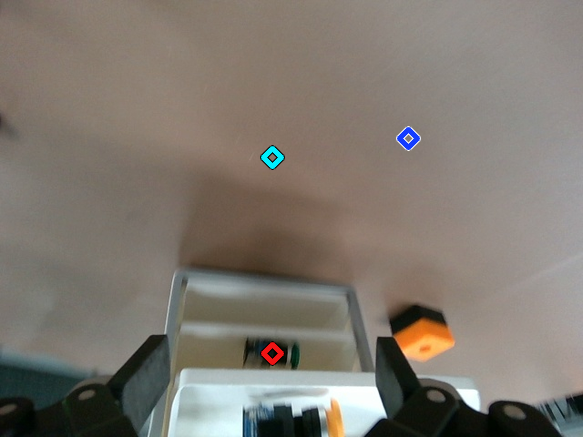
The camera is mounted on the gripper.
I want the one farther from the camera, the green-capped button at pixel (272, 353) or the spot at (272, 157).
green-capped button at pixel (272, 353)
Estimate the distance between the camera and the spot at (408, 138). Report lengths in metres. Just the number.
0.377
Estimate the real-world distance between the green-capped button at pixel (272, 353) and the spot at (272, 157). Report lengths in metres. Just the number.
0.277
